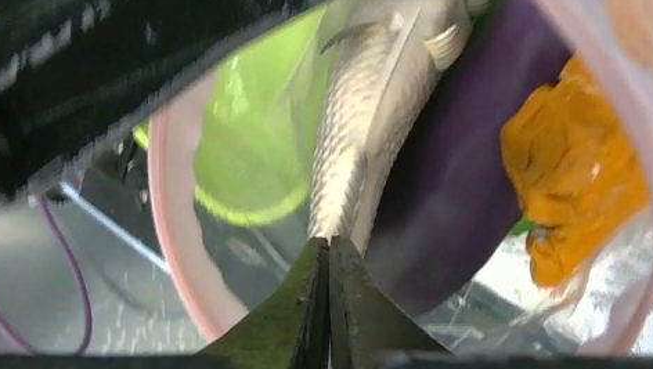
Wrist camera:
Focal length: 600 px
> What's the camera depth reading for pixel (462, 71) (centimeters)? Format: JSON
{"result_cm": 16.6}
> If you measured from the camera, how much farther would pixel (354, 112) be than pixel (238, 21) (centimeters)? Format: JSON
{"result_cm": 4.1}
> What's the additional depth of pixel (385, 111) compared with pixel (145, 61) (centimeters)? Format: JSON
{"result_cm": 4.3}
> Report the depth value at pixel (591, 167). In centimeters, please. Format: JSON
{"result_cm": 15.8}
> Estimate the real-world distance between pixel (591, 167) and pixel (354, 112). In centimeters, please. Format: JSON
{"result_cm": 6.5}
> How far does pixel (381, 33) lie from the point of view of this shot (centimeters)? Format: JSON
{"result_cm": 15.7}
